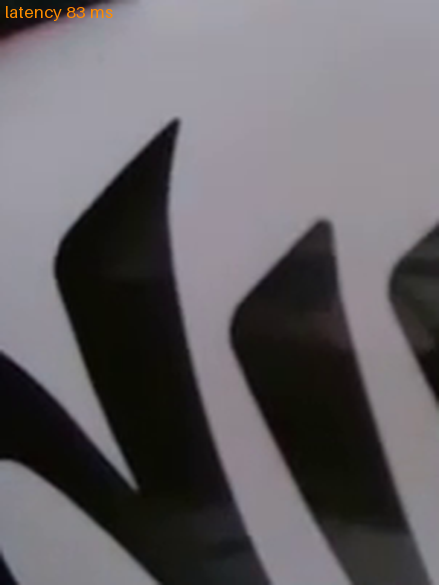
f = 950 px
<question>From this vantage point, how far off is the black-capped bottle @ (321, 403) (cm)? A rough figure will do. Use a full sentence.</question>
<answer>As far as I can tell, the black-capped bottle @ (321, 403) is 5 cm from the camera.</answer>
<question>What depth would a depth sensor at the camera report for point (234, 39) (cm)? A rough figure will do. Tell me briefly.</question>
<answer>The camera sees point (234, 39) at a depth of 6 cm.</answer>
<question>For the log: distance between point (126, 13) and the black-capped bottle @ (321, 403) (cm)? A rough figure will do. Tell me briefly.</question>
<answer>Straight-line distance, point (126, 13) to the black-capped bottle @ (321, 403): 4 cm.</answer>
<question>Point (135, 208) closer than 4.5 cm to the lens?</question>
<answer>No.</answer>
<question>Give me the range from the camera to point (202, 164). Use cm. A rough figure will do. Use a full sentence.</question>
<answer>From the viewpoint of this photo, point (202, 164) is 6 cm away.</answer>
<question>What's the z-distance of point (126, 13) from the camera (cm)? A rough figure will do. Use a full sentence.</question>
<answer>The estimated depth of point (126, 13) from the camera is 7 cm.</answer>
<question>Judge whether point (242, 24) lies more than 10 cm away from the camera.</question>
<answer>No.</answer>
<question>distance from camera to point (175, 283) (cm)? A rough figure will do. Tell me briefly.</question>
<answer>The scene depth at point (175, 283) is 6 cm.</answer>
